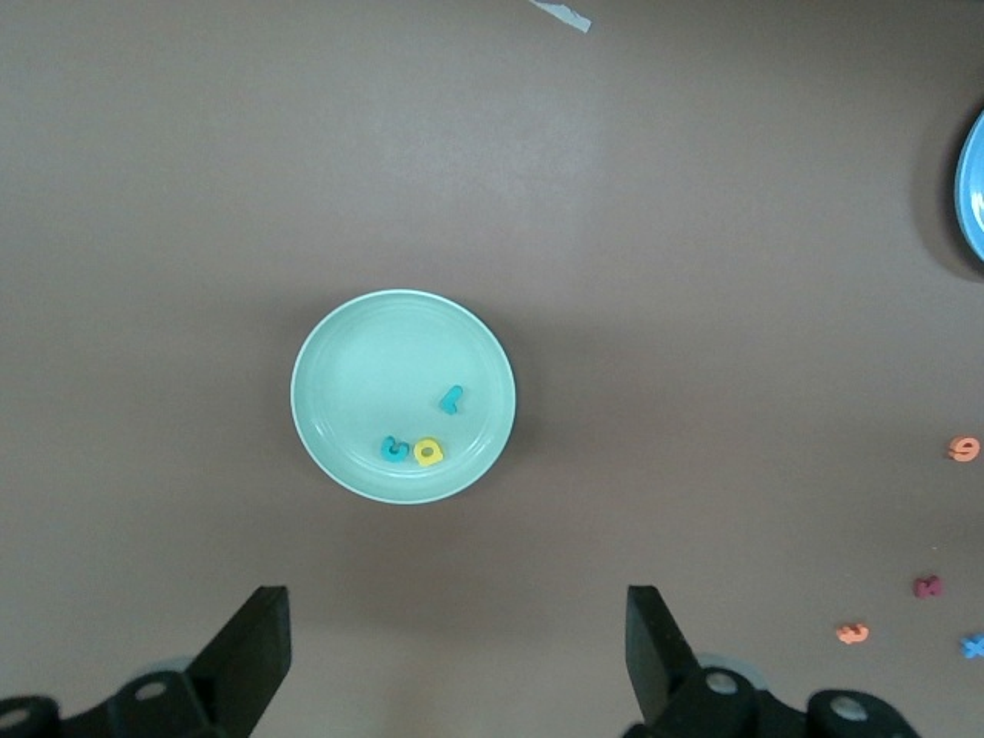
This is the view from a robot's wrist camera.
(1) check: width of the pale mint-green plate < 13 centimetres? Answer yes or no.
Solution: no
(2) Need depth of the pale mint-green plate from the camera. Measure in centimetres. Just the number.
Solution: 54.1
